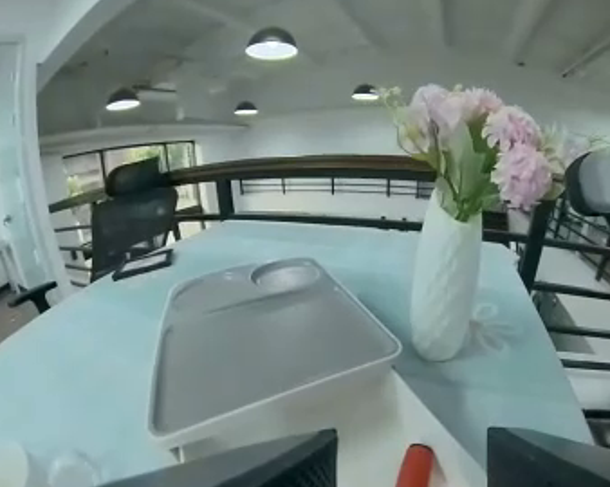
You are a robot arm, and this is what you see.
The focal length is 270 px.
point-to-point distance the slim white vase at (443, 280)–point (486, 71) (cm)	666
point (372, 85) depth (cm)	549
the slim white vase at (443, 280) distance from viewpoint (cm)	25
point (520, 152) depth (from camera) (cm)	14
